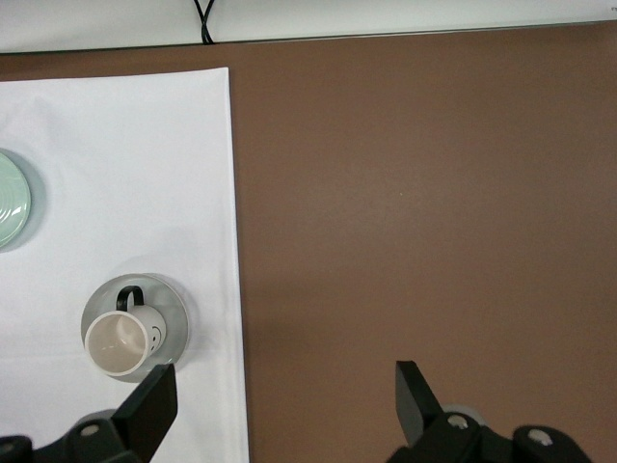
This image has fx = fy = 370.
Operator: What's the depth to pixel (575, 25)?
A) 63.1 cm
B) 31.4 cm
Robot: A
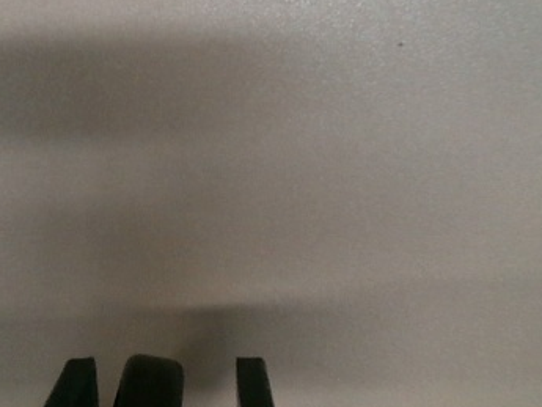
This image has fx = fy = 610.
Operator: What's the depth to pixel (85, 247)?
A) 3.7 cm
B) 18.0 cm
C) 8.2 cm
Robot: B
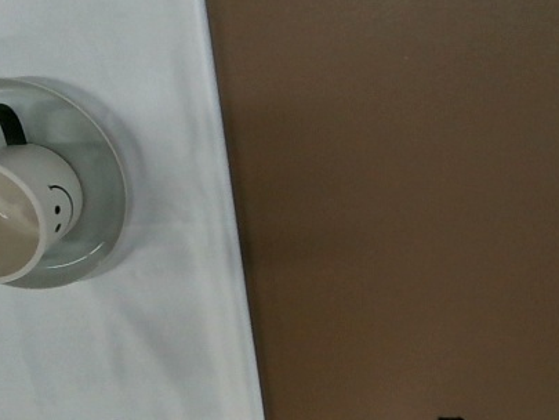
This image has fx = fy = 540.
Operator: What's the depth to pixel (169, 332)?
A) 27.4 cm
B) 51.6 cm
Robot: B
